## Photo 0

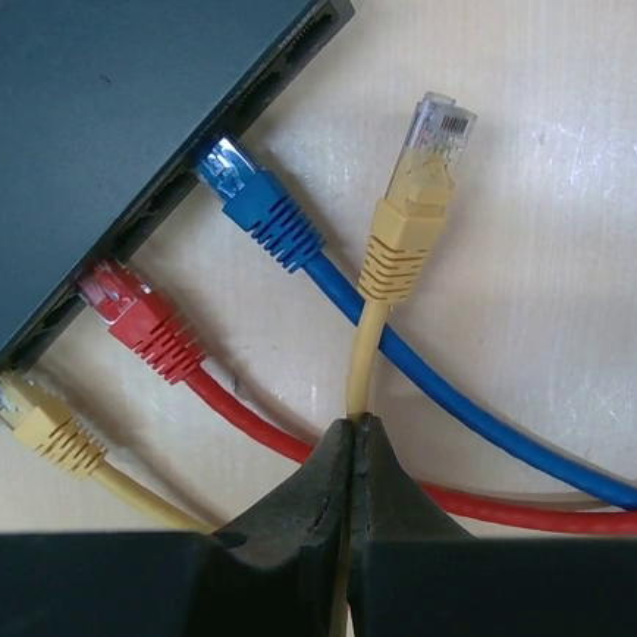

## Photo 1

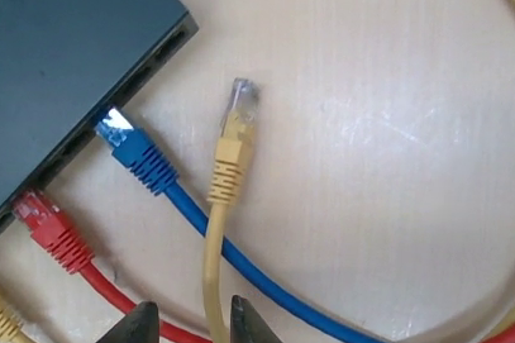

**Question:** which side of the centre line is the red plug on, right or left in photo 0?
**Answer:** left

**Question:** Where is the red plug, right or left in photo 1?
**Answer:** left

